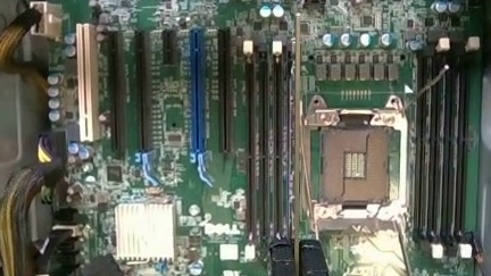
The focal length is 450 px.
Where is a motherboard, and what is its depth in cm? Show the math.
Position in the image: (250, 108)
Edge pixels: (67, 146), (478, 117)
Apparent span = √((478 − 67)² + (146 − 117)²) = 412 px
Physical span ≈ 30.5 cm
Depth = focal length × physical span / apparent span = 450 × 30.5 / 412 = 33.3 cm
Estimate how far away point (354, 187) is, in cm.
33.1
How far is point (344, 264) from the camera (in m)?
0.337
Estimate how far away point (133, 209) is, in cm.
33.2
